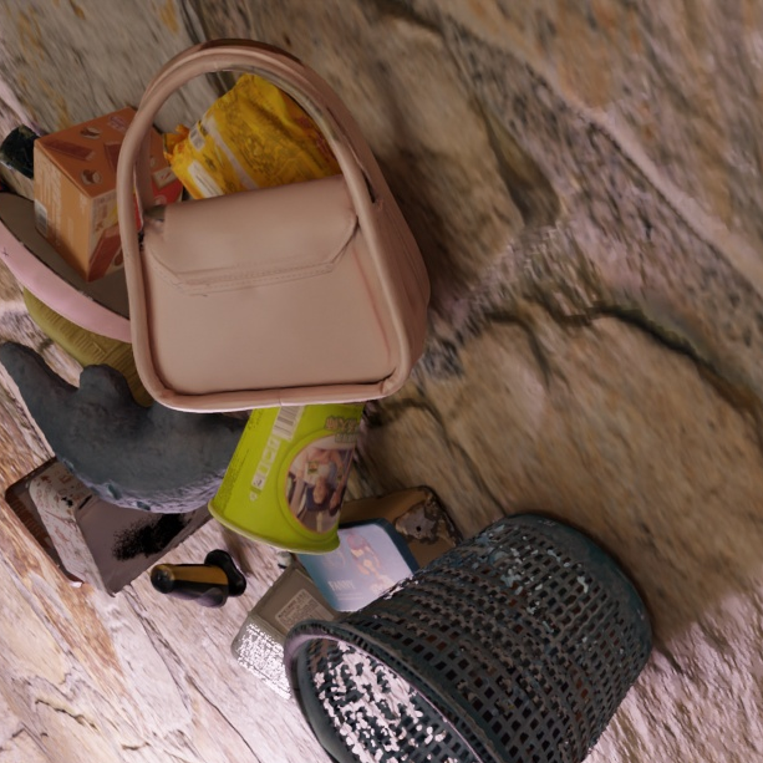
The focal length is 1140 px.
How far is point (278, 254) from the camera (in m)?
0.69
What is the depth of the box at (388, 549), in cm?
98.3
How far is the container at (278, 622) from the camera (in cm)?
114.9
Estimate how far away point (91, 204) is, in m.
0.89
